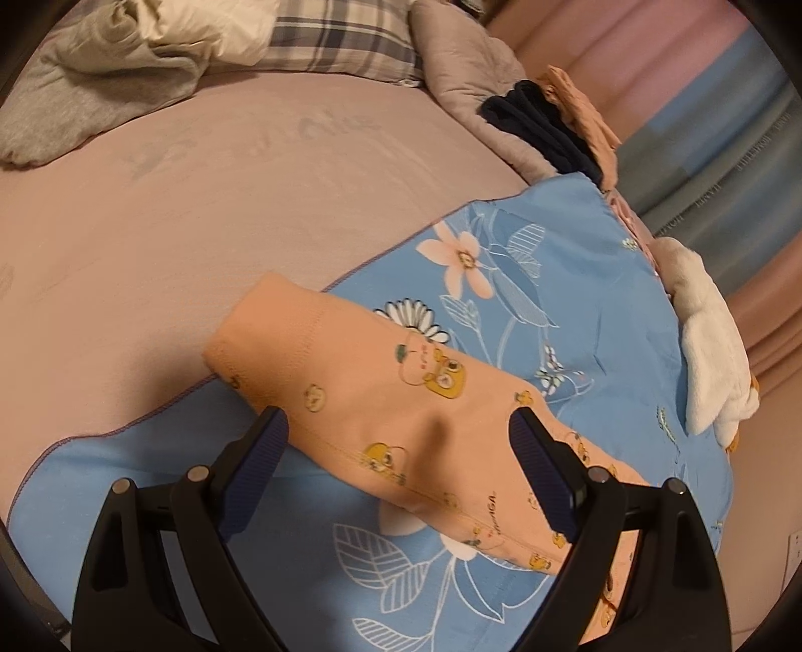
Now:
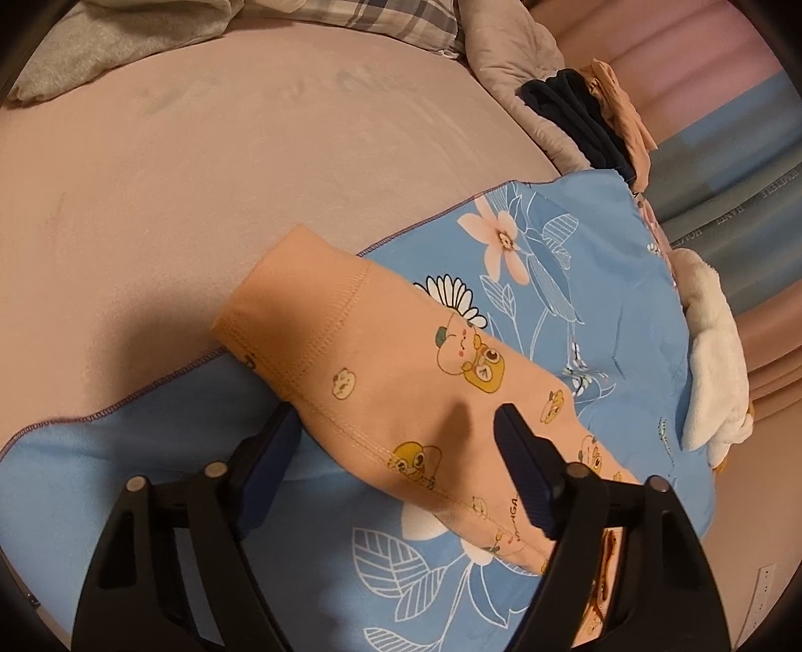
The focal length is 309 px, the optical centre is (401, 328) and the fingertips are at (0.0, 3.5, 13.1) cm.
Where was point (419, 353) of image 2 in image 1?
[382, 369]
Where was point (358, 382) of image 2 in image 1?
[328, 396]
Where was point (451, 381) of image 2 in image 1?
[415, 391]
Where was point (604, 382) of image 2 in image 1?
[579, 379]
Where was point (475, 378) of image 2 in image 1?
[436, 386]
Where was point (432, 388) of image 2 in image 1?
[397, 397]
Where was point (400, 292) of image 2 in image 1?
[361, 319]
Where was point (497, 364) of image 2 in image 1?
[458, 373]
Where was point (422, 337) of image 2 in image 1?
[384, 355]
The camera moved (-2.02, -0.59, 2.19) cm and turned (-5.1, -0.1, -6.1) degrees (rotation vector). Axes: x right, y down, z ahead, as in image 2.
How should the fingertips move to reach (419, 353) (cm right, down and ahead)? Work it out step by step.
Same point in image 1: (382, 369)
Lens distortion: small
Corrected for the turn = (382, 369) rotated by (5.1, 0.1, 6.1) degrees = (380, 339)
Disparity in x = 380 - 419 = -39 px
Pixels from centre = 380 - 401 = -21 px
Depth = (focal length × move right - pixels from centre × move ahead) / disparity = (309 × (-2.02) - (-21) × 2.19) / (-39) = (-624.18 - (-45.99)) / (-39) = -578.19 / (-39) = 14.8 cm
Right of the camera = (x - centre x) × depth / focal length = (419 - 401) × 14.8 / 309 = 0.9 cm
Down from the camera = (y - centre y) × depth / focal length = (353 - 328) × 14.8 / 309 = 1.2 cm
Offset = (right, down, depth) - fingertips = (0.9, 1.2, 14.8) - (0.0, 3.5, 13.1) = (0.9, -2.3, 1.7) cm
Between the fingers? no
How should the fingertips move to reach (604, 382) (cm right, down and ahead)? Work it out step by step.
Same point in image 1: (579, 379)
Lens distortion: too large to triangulate
Estimated depth ≈ 22.0 cm
Right of the camera ≈ 17.3 cm
Down from the camera ≈ 4.6 cm
Offset = (right, down, depth) - fingertips = (17.3, 4.6, 22.0) - (0.0, 3.5, 13.1) = (17.3, 1.1, 8.9) cm
Between the fingers? no
